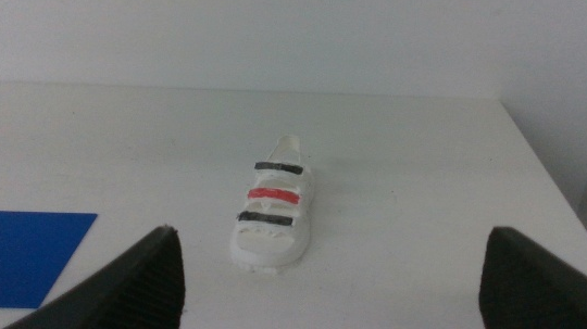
Is the gripper lined up with the shoe to within 48 mm?

No.

From the tips of the fingers, how far forward along the approach axis is the shoe (mm)? Roughly is fine.

It's 231 mm.

